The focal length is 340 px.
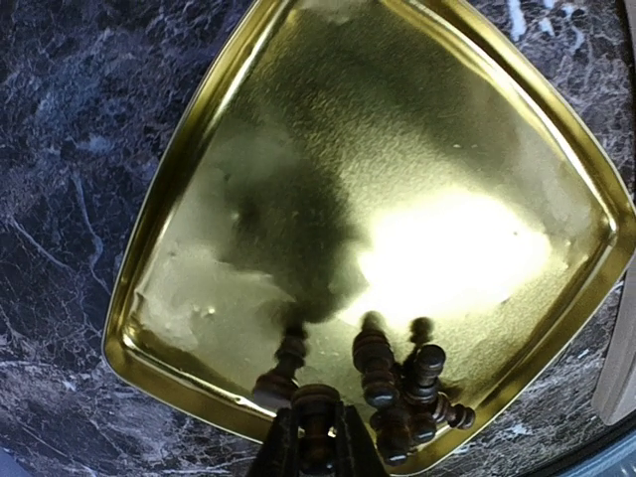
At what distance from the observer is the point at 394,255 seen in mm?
113

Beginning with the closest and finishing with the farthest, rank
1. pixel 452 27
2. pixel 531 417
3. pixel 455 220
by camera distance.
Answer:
pixel 452 27
pixel 455 220
pixel 531 417

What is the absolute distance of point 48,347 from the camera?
13.2 centimetres

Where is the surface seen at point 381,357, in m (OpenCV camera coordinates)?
(0.026, 0.043, 0.117)

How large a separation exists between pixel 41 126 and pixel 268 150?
0.087m

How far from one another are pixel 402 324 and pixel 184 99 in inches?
4.31

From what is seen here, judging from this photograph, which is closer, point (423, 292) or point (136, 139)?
point (136, 139)

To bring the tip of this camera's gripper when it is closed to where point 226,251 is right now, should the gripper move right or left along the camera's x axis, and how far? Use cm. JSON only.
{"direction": "left", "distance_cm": 3.0}

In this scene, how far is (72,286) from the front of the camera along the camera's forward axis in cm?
11.8

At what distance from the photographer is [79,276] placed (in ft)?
0.382

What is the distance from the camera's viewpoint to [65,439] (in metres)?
0.165

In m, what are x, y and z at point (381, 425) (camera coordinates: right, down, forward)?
(0.026, 0.067, 0.108)

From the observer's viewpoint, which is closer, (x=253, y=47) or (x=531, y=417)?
(x=253, y=47)

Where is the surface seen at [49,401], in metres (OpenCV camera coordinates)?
(-0.159, 0.099, 0.149)

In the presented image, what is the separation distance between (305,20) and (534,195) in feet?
0.321

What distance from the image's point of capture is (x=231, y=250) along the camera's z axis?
11.1cm

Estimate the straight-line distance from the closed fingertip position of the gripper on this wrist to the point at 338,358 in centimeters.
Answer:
3.9

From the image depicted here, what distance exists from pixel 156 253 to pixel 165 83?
0.057 metres

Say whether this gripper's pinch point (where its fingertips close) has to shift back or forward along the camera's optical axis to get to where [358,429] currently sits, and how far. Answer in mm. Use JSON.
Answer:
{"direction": "back", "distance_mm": 18}

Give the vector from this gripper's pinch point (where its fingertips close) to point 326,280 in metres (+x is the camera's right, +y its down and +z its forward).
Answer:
(0.003, -0.040, 0.024)

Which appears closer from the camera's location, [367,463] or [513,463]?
[367,463]

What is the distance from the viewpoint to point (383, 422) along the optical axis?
0.108 meters

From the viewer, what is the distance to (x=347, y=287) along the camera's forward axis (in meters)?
0.117

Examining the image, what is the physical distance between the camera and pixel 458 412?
0.132 meters

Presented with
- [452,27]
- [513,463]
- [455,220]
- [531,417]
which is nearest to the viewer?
[452,27]

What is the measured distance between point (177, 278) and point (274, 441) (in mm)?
68

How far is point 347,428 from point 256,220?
6.7cm
